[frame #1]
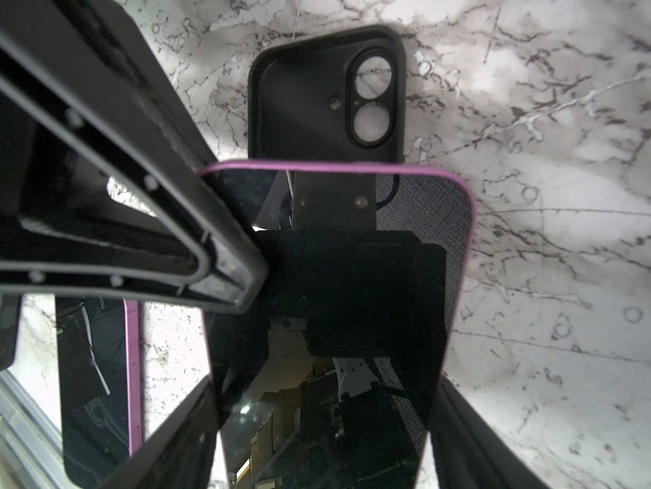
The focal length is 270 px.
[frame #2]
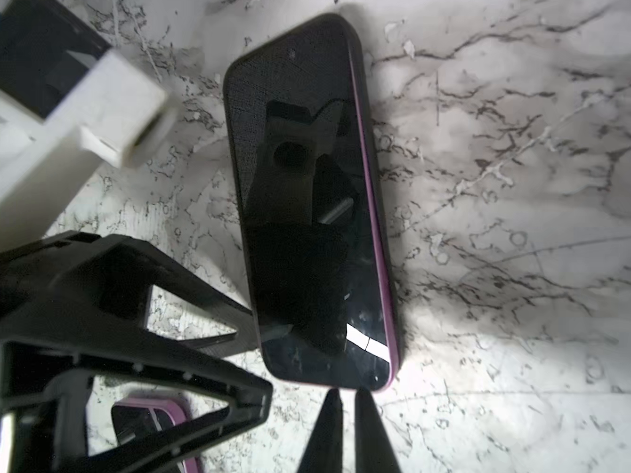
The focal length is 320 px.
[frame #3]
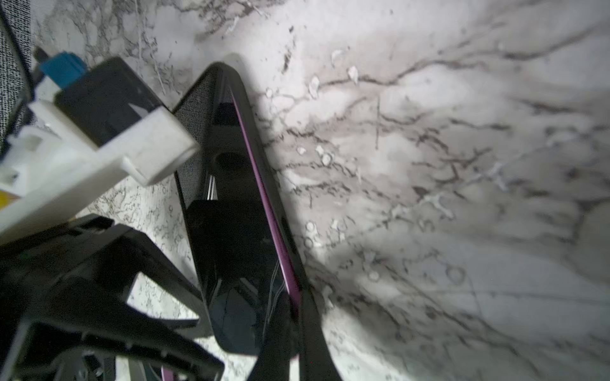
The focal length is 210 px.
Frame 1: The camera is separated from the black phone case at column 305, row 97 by 12.9 centimeters.
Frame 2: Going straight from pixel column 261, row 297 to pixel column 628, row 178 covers 15.4 centimeters.
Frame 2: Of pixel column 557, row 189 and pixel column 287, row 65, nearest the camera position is pixel column 557, row 189.
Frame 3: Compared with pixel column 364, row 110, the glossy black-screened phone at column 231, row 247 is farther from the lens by 3.1 centimeters.
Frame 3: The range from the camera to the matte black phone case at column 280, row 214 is 10.7 centimeters.
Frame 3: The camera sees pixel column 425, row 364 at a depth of 8.4 centimeters.
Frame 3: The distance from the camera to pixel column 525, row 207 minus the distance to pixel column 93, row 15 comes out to -16.1 centimeters.
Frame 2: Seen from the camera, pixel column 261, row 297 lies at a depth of 16.2 centimeters.
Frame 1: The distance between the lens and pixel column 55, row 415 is 21.7 centimeters.
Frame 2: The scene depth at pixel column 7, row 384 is 9.0 centimeters.
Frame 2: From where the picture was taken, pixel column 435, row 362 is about 13.3 centimeters away.
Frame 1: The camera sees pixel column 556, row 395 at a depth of 11.0 centimeters.
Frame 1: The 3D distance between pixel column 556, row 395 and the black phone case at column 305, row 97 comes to 16.0 centimeters.
